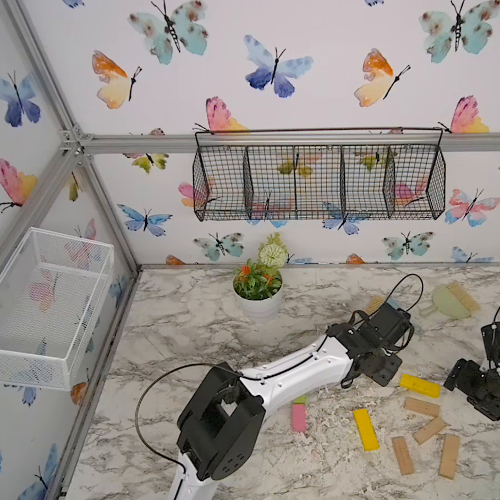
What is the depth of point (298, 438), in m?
0.906
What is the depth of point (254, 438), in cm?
52.7
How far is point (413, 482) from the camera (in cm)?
84.9
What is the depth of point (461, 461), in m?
0.877
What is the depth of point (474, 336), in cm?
107.8
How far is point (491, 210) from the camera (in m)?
1.131
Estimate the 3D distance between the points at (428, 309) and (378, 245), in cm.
24.1
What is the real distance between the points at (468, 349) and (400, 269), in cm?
31.7
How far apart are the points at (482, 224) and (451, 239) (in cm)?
8.9
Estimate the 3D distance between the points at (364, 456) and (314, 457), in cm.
10.7
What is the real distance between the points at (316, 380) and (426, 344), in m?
0.560
